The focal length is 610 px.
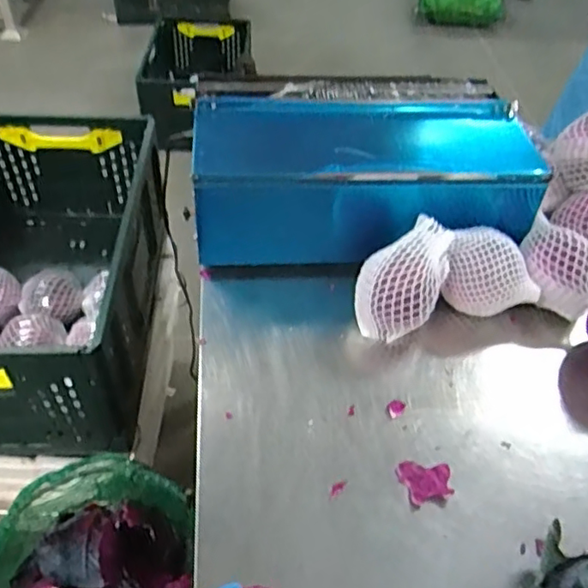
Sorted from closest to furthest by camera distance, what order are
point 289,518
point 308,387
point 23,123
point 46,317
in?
1. point 289,518
2. point 308,387
3. point 46,317
4. point 23,123

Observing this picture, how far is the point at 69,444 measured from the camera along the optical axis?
3.472 feet

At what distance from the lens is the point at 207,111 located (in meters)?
0.921

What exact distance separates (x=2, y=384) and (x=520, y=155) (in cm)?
85.7

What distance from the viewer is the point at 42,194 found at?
1.436m

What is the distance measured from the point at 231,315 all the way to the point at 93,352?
0.199m

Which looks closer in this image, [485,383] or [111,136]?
[485,383]

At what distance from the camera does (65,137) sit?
4.279ft

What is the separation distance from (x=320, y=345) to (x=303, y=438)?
155mm

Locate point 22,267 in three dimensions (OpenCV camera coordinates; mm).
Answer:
(-620, -60, 1400)

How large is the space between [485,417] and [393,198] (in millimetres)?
326

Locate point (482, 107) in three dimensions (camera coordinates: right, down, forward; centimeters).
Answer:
(30.4, -30.2, 99.1)

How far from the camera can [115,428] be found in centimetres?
102.1

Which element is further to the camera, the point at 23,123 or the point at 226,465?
the point at 23,123

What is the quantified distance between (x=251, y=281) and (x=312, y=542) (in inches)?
15.56

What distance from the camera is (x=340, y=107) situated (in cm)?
95.5

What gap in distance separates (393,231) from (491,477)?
14.70 inches

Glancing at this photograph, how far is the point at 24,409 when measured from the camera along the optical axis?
38.26 inches

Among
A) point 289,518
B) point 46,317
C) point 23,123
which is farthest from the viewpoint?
point 23,123

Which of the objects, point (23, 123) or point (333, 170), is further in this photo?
point (23, 123)

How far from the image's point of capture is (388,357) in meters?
0.850

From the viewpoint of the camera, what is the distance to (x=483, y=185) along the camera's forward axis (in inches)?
34.52

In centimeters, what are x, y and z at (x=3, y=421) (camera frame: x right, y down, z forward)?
(-47.7, 20.9, 100.4)
